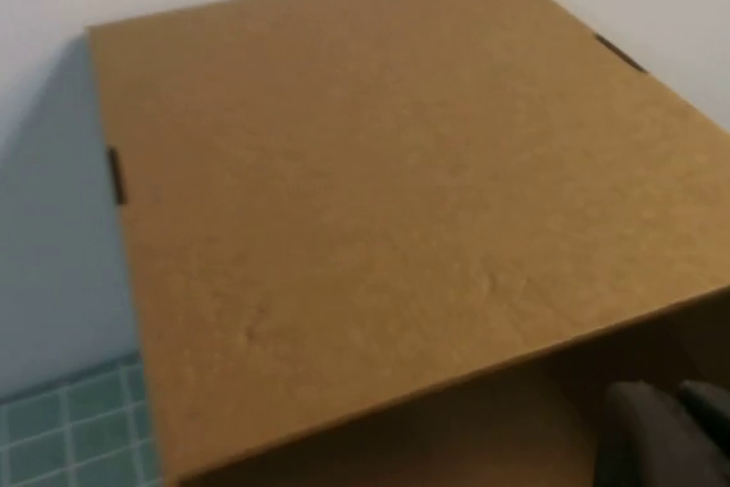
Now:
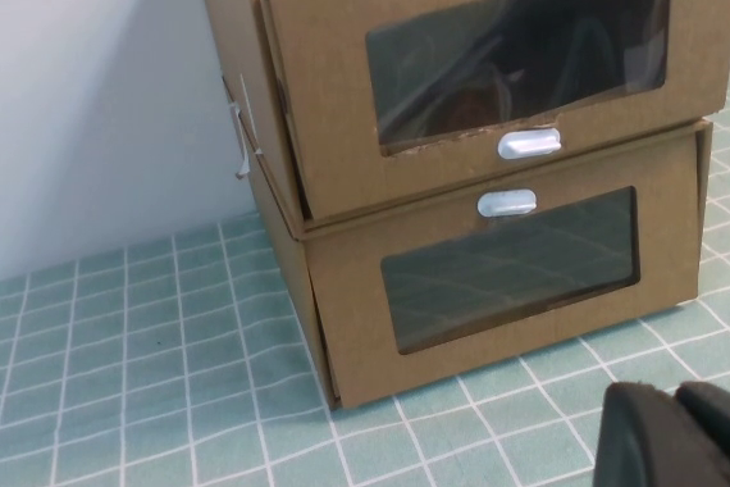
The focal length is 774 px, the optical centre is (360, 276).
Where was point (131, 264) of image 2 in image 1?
[12, 445]
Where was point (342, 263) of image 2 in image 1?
out of view
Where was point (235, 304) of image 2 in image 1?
out of view
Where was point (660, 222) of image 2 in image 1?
out of view
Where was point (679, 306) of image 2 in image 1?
out of view
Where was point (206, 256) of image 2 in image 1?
[108, 437]
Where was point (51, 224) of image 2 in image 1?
out of view
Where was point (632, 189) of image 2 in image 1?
out of view
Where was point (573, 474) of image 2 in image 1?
out of view
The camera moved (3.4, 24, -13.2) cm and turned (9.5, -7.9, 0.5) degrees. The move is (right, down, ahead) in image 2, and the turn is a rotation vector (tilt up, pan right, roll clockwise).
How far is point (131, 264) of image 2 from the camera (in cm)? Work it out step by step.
In image 1: (12, 445)
Lens distortion: small
Corrected for the turn = (12, 445) rotated by (-9.5, 7.9, -0.5) degrees = (122, 576)
Shift in y = 576 − 264 = 312 px
Pixels from centre = 576 − 276 = 300 px
Depth = (focal length × move down − pixels from centre × move ahead) ÷ shift = (774 × 24 − 300 × (-13.2)) ÷ 312 = (18576 − (-3960)) ÷ 312 = 22536 ÷ 312 = 72.2 cm
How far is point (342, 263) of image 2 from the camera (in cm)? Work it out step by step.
In image 1: out of view, so can't triangulate
Estimated depth ≈ 46.9 cm
